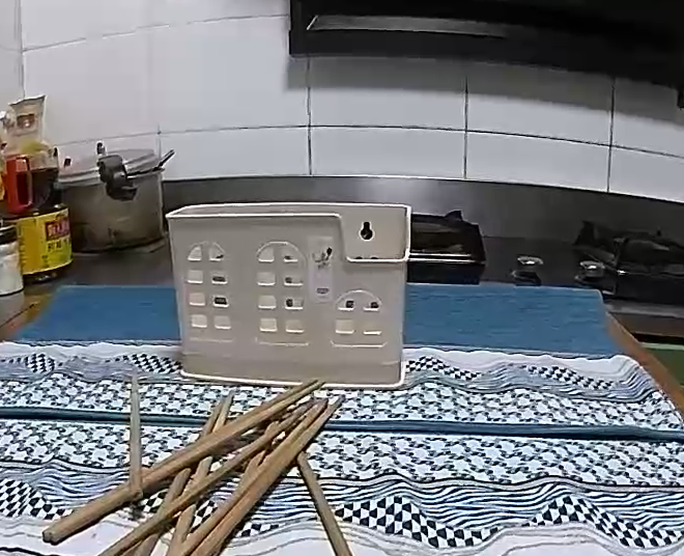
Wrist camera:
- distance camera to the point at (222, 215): 49 cm
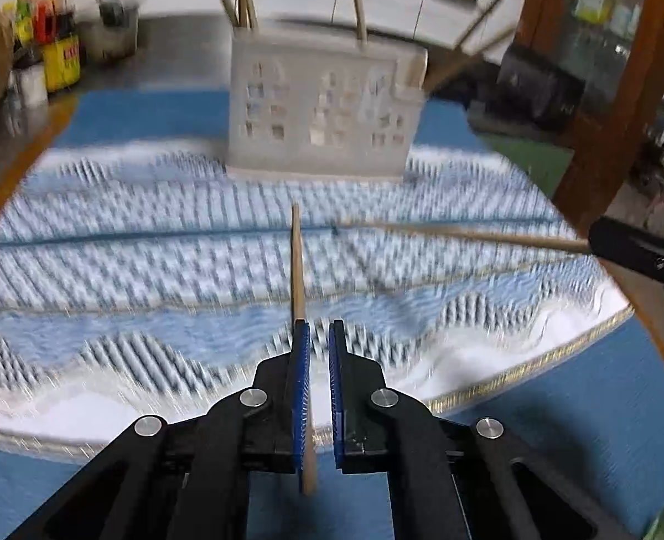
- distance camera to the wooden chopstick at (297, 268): 25 cm
